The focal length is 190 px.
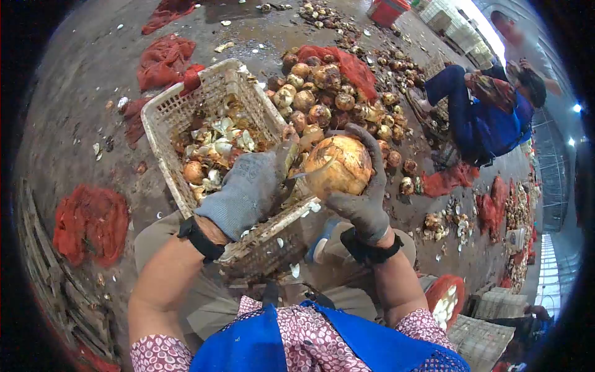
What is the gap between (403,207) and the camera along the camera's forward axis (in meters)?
0.879

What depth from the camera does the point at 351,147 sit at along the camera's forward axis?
0.693 ft

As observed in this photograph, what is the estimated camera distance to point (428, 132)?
100.2cm

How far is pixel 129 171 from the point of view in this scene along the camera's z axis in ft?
1.879

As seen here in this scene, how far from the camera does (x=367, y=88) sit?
0.786m

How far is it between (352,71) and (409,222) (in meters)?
0.810

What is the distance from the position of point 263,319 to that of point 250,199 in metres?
0.178

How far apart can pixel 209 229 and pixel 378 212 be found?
220 millimetres

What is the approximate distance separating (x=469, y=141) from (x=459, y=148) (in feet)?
0.488

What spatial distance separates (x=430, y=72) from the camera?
3.159 feet

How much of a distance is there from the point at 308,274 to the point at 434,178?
0.912 metres

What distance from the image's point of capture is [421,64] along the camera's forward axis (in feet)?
3.525

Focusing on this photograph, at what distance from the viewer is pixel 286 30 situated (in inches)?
34.85

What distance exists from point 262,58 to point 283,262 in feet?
3.203

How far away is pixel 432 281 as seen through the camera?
56.0 cm

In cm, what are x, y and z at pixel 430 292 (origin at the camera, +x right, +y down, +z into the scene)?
(48.2, 39.4, 49.2)

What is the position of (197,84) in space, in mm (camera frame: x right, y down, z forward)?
(-325, -321, 475)

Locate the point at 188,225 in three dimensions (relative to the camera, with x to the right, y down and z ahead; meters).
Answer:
(-0.140, 0.049, 0.204)
